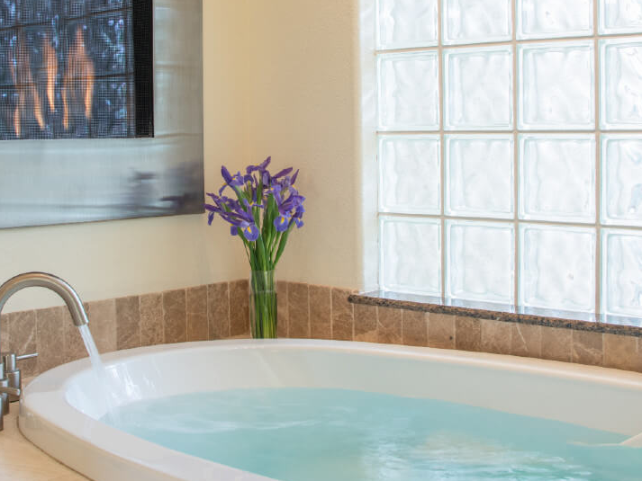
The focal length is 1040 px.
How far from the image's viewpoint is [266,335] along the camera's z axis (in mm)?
2961

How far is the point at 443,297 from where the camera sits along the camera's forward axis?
9.30 feet

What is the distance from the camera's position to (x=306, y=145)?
3018 millimetres

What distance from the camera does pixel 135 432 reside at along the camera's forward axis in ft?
7.56

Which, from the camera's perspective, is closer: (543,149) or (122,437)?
(122,437)

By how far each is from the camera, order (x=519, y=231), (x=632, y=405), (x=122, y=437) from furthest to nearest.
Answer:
(x=519, y=231), (x=632, y=405), (x=122, y=437)

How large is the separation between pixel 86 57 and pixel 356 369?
106cm

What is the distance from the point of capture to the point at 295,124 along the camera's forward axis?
3034 mm

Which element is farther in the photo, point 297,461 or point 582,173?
point 582,173

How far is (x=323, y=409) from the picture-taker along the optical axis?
8.20ft

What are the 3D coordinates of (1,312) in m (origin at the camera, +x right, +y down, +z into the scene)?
(-0.72, 0.16, 2.34)

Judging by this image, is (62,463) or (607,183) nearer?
(62,463)

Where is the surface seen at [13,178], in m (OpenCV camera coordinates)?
(-0.76, -0.15, 2.53)

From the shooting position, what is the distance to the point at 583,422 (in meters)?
2.31

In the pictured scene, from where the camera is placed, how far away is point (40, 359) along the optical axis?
262cm

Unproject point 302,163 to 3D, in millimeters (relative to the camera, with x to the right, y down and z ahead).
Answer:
(-53, -226, 3031)

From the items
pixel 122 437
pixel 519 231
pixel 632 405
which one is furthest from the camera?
pixel 519 231

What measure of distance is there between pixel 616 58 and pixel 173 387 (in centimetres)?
133

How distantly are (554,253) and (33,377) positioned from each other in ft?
4.37

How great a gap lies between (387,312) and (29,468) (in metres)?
1.23

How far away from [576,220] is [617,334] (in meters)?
0.31

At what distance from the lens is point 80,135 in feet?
8.80

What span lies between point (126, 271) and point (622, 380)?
1320mm
